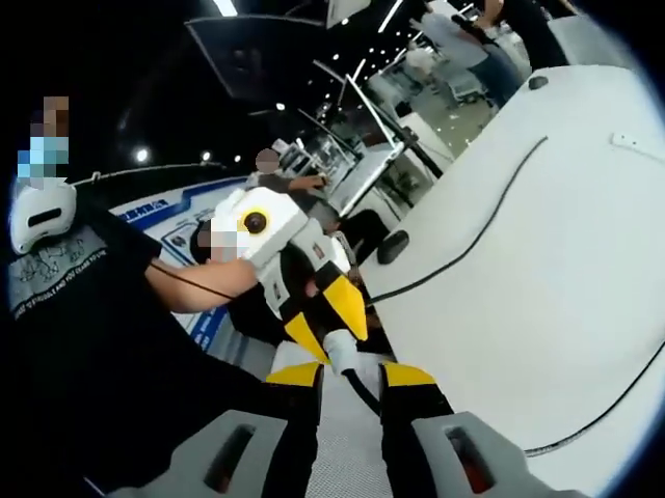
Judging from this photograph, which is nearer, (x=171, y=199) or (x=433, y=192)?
(x=433, y=192)

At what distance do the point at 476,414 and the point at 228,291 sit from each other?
16.06 inches

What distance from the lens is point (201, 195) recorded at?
2.440m

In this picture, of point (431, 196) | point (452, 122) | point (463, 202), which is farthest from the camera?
point (452, 122)

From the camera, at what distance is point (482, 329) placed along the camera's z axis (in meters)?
0.231

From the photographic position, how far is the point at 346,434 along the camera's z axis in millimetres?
239

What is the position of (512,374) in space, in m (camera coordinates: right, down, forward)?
(0.185, 0.126, 0.159)

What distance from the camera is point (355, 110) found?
0.569 m

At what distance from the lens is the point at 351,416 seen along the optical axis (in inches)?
10.50

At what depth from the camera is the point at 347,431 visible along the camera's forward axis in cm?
24.4

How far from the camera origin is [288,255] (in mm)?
214

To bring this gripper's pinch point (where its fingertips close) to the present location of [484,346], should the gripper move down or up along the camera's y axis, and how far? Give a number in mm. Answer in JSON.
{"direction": "down", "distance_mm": 47}

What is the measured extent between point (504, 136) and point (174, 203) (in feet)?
9.104

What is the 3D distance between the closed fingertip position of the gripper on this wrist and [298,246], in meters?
0.114

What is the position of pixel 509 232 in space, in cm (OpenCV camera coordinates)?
(26.5, -4.0, 27.3)

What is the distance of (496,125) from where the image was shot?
455 millimetres

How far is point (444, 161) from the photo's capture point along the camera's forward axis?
1.762 metres

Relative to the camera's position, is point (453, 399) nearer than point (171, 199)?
Yes

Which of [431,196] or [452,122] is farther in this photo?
[452,122]

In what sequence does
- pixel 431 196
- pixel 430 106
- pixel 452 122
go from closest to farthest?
pixel 431 196
pixel 452 122
pixel 430 106

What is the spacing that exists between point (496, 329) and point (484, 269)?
102 millimetres

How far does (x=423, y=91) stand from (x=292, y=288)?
501.4cm

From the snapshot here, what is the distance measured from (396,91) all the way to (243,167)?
3.680 m

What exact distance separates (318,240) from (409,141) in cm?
56.3

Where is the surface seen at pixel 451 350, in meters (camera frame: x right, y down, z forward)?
(0.147, 0.124, 0.251)

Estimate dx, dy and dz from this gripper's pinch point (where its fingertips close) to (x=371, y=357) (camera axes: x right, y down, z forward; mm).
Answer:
(50, 123, 251)

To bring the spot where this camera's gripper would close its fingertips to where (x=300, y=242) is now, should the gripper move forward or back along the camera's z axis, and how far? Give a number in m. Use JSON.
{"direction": "forward", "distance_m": 0.078}
